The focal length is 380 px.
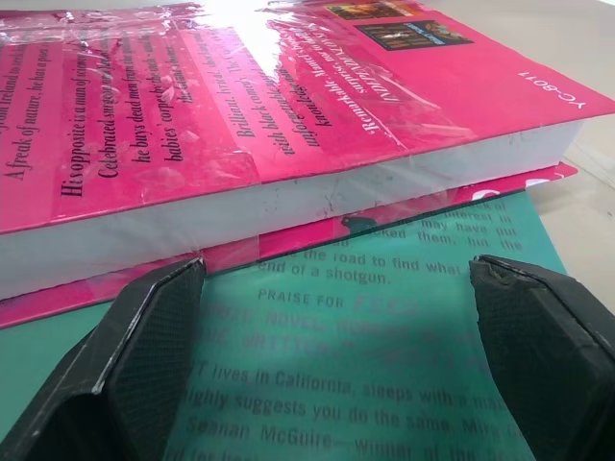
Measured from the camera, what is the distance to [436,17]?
20.5cm

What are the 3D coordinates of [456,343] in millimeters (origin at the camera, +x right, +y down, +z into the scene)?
(40, 29, 96)

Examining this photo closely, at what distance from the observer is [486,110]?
127mm

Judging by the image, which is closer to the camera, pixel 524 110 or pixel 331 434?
pixel 331 434

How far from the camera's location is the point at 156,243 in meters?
0.10

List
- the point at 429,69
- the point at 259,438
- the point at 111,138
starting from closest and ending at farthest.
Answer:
the point at 259,438, the point at 111,138, the point at 429,69

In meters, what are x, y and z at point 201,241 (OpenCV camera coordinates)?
(-0.028, 0.003, 0.105)

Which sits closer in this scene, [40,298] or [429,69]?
[40,298]

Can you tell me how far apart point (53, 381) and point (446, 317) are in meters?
0.09

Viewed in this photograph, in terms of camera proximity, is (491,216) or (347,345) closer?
(347,345)

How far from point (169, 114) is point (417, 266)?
0.09 meters

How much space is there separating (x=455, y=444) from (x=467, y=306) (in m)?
0.04

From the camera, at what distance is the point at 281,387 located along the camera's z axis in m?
0.09

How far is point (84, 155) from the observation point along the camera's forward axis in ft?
0.33

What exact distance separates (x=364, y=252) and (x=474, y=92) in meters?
0.07

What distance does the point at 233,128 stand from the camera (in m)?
0.11

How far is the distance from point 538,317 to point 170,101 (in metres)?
0.12

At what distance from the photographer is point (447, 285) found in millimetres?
108

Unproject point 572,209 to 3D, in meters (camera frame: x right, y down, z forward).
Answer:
(0.102, -0.008, 0.141)

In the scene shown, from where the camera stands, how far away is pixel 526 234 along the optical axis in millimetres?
126

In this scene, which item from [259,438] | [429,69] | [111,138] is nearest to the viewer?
[259,438]

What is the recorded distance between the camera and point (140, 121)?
116mm

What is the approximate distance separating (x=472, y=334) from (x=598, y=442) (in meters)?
0.04
